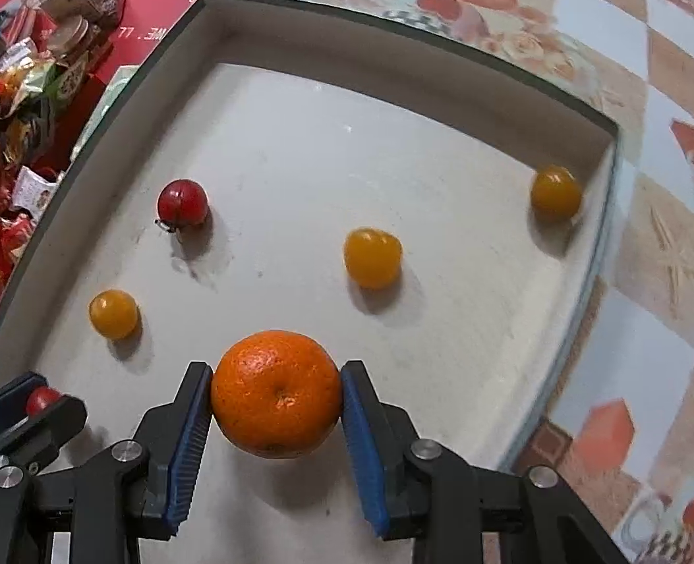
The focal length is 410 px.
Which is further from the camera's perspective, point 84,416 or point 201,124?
point 201,124

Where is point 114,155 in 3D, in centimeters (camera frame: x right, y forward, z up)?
(-11.1, 16.7, 6.2)

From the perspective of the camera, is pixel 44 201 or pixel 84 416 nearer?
pixel 84 416

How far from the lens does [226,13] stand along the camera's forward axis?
0.566 ft

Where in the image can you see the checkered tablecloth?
(680, 40)

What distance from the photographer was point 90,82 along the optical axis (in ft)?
1.286

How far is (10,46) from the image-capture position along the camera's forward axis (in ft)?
1.392

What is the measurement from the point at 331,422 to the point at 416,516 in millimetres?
45

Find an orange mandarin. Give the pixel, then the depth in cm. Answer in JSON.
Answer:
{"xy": [276, 393], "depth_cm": 10.1}

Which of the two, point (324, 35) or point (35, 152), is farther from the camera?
point (35, 152)

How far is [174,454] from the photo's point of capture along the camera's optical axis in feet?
0.242

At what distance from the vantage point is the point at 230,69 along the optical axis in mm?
188

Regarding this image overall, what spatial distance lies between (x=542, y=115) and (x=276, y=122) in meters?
0.120

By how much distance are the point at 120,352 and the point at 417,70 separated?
184 mm

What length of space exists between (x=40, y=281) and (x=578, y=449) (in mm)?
255

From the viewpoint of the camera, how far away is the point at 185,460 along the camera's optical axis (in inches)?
3.03

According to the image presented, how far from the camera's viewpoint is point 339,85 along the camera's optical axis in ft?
0.581

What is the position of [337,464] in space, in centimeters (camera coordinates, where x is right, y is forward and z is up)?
(-0.1, 14.2, -6.9)

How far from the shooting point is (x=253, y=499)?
141 mm
